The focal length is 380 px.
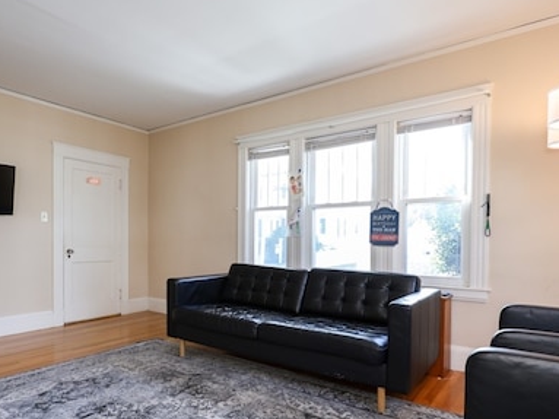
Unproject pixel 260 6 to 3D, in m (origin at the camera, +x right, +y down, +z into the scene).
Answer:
(-0.15, -1.41, 2.83)

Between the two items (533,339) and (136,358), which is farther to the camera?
(136,358)

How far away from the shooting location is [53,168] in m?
4.50

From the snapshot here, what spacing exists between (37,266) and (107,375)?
2.24 metres

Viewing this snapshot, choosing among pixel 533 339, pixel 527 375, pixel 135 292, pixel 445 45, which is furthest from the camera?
pixel 135 292

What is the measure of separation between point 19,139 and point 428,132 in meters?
4.36

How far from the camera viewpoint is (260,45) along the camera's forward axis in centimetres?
338

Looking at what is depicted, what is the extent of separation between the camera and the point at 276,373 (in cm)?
297

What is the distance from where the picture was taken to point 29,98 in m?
4.35

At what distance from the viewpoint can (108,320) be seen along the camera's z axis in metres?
4.79

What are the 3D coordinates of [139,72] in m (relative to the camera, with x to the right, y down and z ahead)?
(-1.41, -1.34, 3.80)

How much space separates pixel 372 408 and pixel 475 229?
5.67ft

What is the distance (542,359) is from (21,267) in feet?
15.7

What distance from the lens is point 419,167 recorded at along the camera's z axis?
3604mm

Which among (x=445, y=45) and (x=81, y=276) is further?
(x=81, y=276)

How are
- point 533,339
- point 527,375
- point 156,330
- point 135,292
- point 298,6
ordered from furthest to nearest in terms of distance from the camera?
1. point 135,292
2. point 156,330
3. point 298,6
4. point 533,339
5. point 527,375

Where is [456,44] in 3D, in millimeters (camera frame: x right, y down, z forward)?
(1455, -1349, 3463)

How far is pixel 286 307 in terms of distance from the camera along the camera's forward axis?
134 inches

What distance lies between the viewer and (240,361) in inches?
128

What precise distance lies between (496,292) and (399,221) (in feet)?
3.19

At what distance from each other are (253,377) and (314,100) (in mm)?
2897

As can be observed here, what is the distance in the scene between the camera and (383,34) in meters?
3.26

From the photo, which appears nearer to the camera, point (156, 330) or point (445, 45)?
point (445, 45)
